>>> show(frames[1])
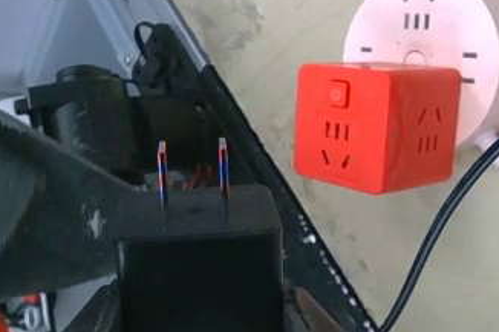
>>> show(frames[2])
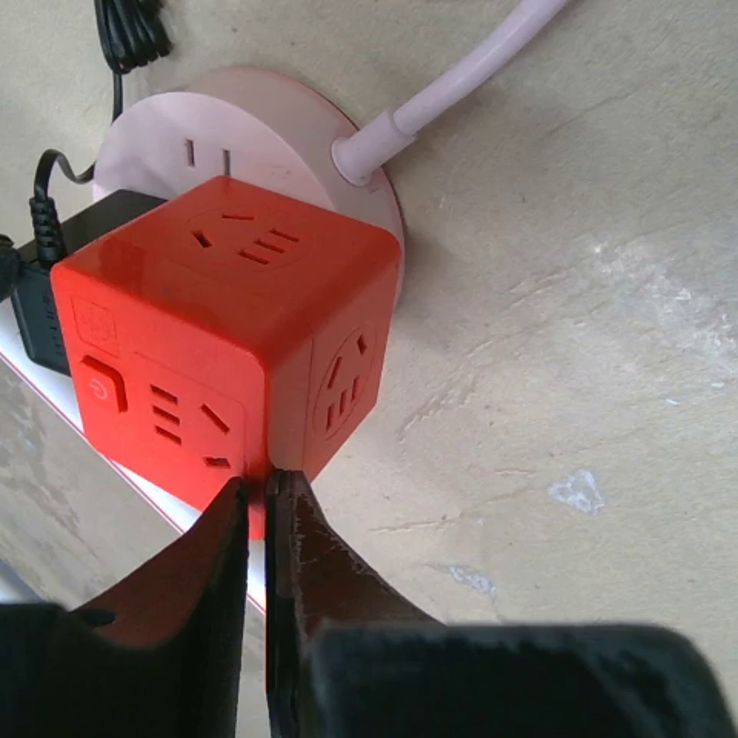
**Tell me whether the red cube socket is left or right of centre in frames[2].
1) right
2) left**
2

